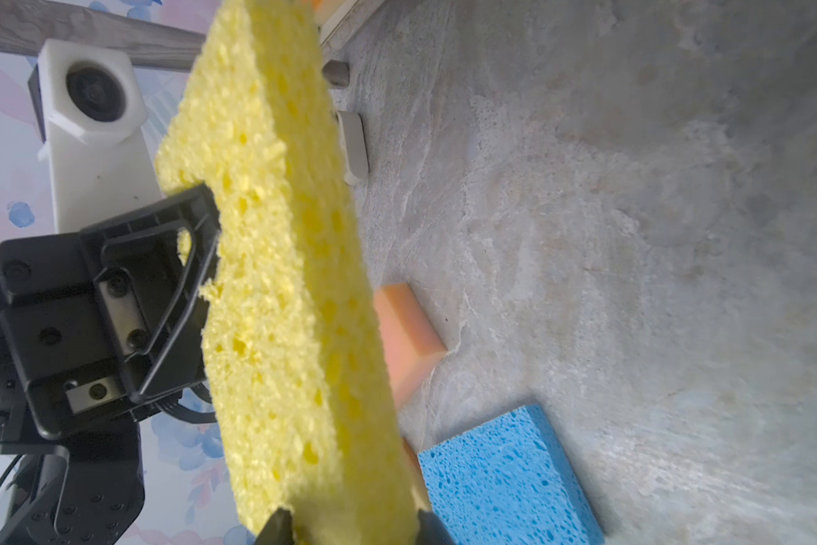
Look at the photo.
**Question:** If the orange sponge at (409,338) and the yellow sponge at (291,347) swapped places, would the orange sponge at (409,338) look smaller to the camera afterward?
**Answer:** no

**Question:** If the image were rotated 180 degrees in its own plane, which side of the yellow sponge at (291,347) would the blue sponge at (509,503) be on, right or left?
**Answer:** left

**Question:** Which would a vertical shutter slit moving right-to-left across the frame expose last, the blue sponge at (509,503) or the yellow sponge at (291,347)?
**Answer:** the yellow sponge

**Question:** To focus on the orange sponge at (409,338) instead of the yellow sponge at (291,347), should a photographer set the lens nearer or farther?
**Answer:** farther

